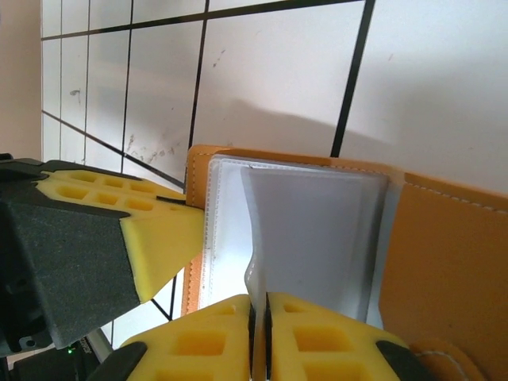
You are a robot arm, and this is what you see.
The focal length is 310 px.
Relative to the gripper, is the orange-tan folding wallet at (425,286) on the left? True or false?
False.
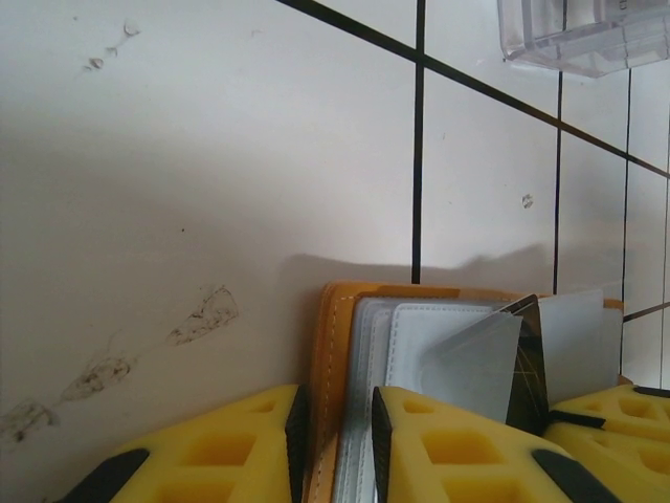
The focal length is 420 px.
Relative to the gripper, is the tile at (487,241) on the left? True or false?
False.
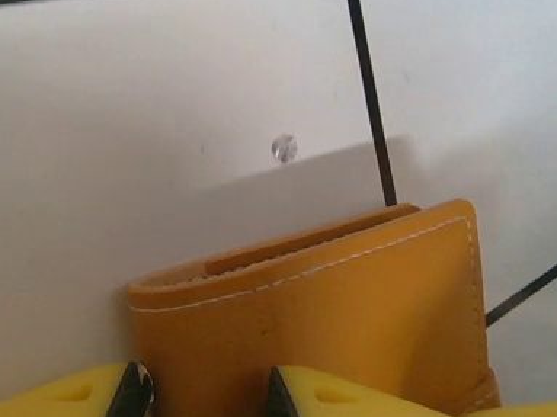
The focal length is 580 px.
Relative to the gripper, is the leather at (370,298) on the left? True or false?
False.
